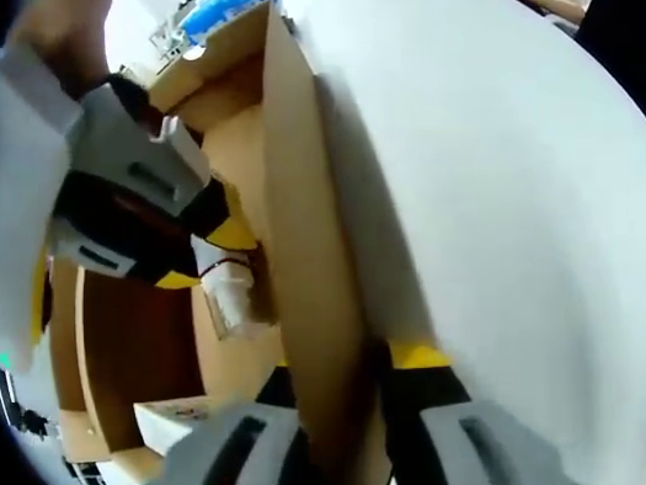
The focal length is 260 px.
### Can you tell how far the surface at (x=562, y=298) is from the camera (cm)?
8.8

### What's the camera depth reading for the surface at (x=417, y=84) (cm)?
15.9

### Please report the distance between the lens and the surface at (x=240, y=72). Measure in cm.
18.8

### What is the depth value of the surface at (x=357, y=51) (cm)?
19.8

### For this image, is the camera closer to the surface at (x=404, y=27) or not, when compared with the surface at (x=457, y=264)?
no

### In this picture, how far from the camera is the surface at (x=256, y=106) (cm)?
22.2

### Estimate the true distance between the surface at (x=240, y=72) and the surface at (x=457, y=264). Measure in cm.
22.9

